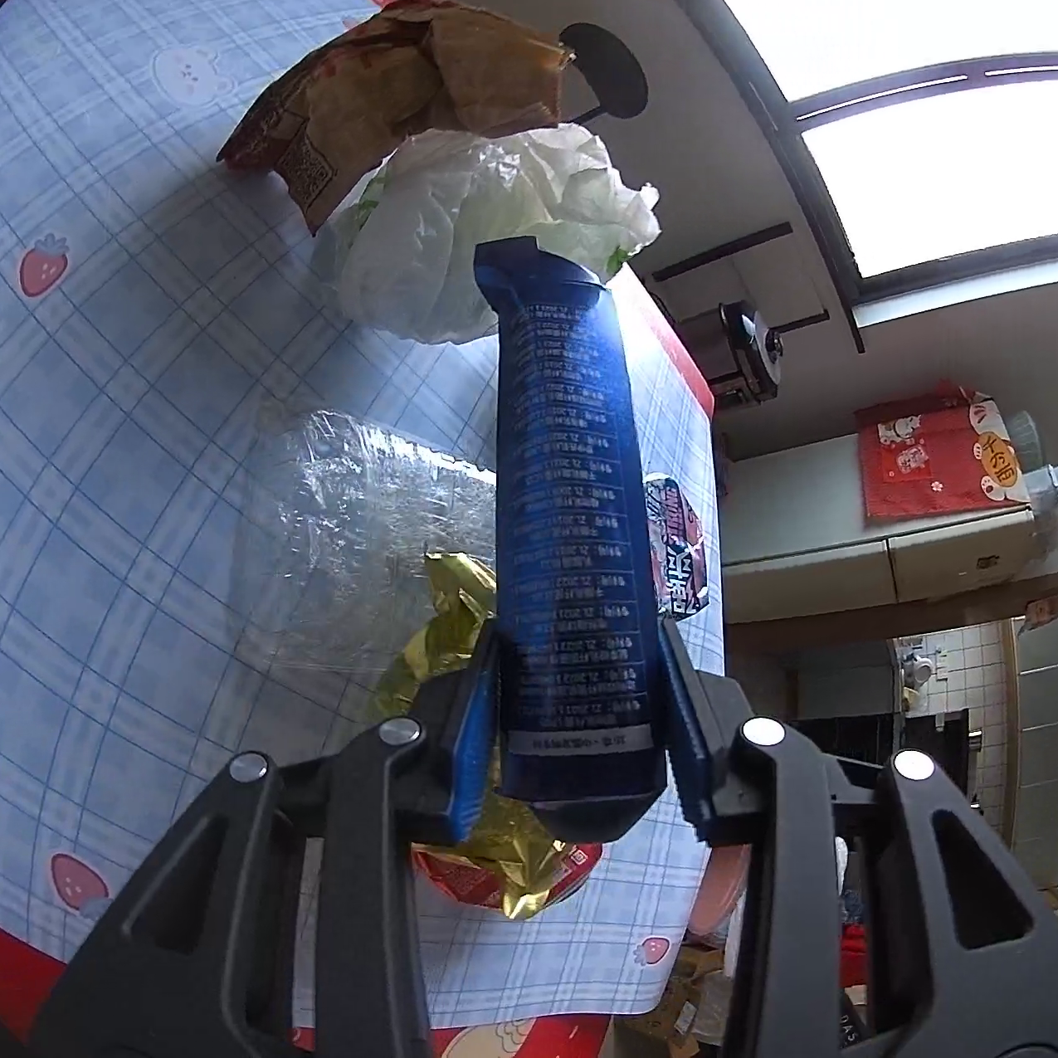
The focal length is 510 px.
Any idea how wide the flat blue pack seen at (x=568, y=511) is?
3.5 cm
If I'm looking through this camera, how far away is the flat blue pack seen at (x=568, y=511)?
11.4 cm
